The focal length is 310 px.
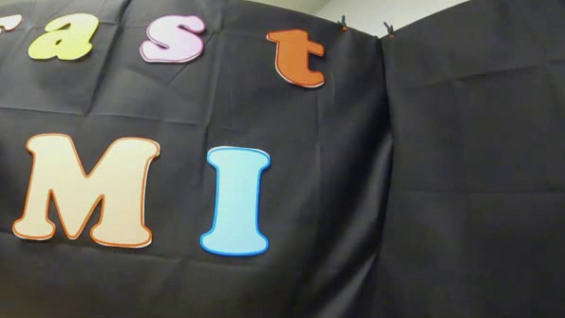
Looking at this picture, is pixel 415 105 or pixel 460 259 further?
pixel 415 105

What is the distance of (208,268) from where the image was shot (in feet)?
2.120

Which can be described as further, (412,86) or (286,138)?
(412,86)

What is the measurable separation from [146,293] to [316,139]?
646 mm

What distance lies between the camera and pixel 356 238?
2.725ft

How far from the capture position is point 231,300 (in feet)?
2.107

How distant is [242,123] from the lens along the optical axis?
804 mm

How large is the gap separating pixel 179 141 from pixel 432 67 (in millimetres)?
833

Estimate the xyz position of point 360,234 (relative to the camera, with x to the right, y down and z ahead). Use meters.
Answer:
(0.233, 0.236, 0.838)

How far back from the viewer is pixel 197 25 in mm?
874

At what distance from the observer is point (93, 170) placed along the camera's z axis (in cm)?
61.5

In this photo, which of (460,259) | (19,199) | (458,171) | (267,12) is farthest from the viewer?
(267,12)

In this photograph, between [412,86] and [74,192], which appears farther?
[412,86]

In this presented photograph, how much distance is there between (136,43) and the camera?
2.575 feet

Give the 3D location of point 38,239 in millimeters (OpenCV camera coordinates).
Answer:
(-559, 186, 510)

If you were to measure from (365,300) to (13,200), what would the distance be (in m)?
1.029

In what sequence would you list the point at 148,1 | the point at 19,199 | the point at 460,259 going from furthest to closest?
the point at 148,1
the point at 460,259
the point at 19,199

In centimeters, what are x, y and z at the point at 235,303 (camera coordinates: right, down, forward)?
(-10.3, 39.0, 64.4)

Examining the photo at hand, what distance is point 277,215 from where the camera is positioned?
74.8 cm

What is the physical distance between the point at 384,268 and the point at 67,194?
35.19 inches

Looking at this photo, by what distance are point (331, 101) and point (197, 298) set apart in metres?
0.748

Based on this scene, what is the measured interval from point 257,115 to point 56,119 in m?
0.537

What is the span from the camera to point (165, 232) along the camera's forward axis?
63.8 centimetres
